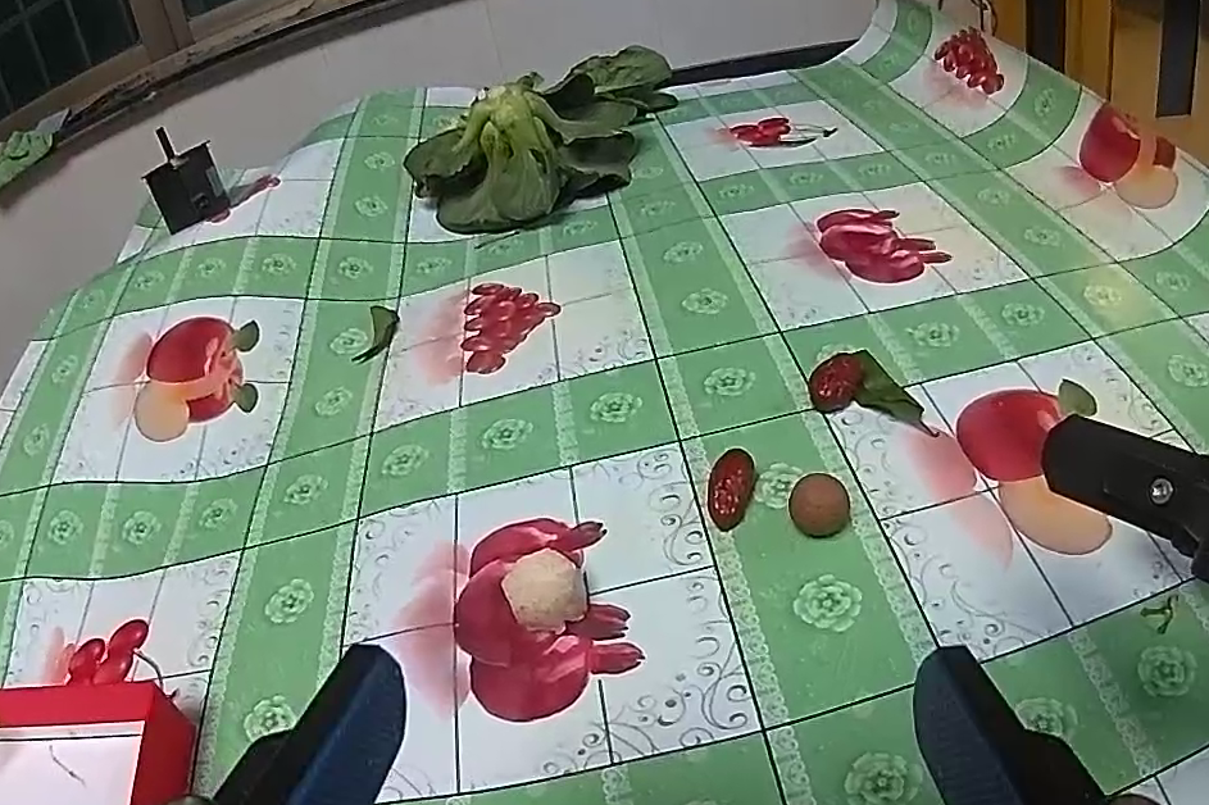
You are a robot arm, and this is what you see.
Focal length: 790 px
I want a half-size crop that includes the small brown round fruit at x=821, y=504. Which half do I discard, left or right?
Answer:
Left.
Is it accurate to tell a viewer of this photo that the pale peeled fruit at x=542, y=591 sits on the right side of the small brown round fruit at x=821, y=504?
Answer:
No.
